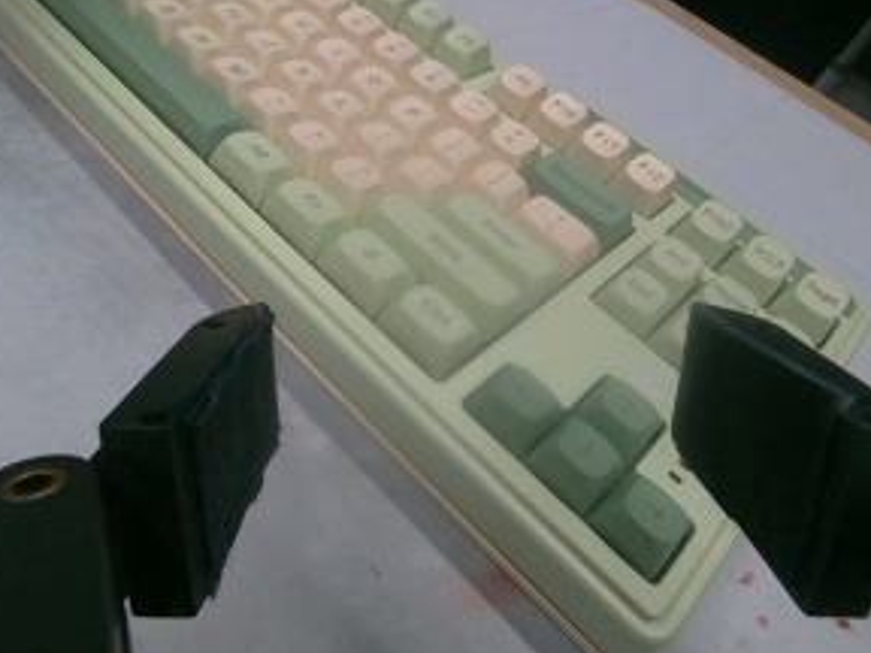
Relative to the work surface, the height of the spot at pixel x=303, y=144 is 3.0 centimeters.
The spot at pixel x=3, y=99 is 0.0 centimeters above the work surface.
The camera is 14.5 centimeters above the work surface.
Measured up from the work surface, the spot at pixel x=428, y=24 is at 3.8 centimeters.
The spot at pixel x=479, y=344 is 2.5 centimeters above the work surface.
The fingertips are 6.1 centimeters off the work surface.
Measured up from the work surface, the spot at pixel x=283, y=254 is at 2.1 centimeters.
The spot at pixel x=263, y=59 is 2.9 centimeters above the work surface.
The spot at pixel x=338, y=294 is 2.1 centimeters above the work surface.
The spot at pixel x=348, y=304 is 2.2 centimeters above the work surface.
